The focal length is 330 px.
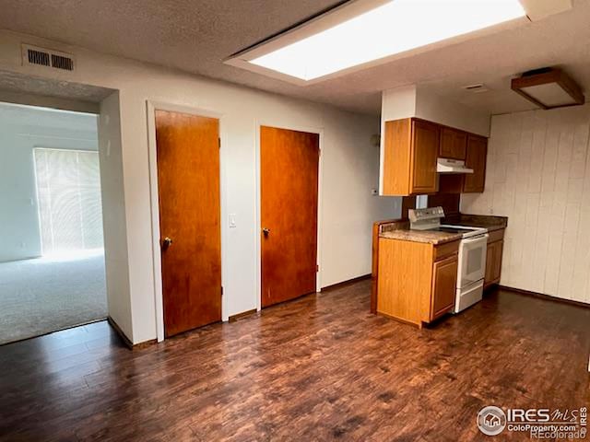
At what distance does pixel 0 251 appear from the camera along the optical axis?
603 centimetres

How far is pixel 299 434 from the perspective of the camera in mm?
1915

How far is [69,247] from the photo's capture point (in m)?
6.78

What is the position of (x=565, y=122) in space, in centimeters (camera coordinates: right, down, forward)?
(328, -120, 402)

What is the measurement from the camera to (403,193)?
11.1 feet

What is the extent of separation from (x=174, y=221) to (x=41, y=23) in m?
1.64

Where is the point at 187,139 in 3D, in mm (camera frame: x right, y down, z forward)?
(-981, -745, 3027)

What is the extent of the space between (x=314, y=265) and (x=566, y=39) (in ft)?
10.4

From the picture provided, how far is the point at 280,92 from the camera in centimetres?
359

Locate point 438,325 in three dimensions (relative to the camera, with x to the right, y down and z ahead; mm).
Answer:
(1472, 1074, 3404)

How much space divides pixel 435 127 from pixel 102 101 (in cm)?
334

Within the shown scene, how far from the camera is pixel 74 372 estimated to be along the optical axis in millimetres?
2541

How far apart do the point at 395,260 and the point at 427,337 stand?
31.4 inches

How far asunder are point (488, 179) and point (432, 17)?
335 centimetres

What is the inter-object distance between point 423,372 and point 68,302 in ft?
13.1

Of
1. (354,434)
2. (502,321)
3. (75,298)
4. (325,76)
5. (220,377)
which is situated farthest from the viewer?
(75,298)

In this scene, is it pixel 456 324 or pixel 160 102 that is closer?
pixel 160 102

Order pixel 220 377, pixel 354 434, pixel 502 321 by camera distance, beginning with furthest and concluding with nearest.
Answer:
pixel 502 321, pixel 220 377, pixel 354 434

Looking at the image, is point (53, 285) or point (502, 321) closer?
point (502, 321)

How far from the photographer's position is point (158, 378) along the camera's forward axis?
8.05 feet

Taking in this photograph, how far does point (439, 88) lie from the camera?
332 cm

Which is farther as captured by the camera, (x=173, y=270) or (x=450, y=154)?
(x=450, y=154)

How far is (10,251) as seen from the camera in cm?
612
